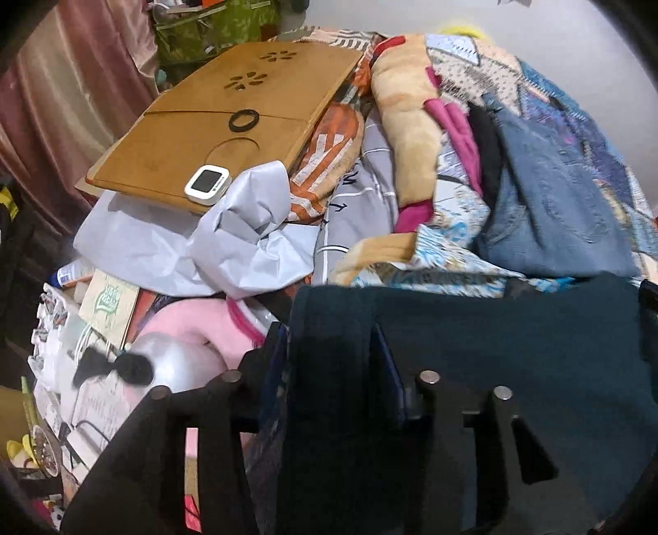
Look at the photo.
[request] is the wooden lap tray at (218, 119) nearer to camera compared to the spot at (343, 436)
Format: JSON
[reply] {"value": false}
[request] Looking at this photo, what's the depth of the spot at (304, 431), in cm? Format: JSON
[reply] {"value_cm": 9.9}
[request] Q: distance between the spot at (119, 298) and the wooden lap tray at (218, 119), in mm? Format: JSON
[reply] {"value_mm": 291}
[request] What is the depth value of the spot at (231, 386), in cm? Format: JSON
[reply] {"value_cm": 7.1}
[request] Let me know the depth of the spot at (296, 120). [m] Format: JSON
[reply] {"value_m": 0.286}
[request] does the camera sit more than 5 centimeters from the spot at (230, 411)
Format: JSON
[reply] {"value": true}
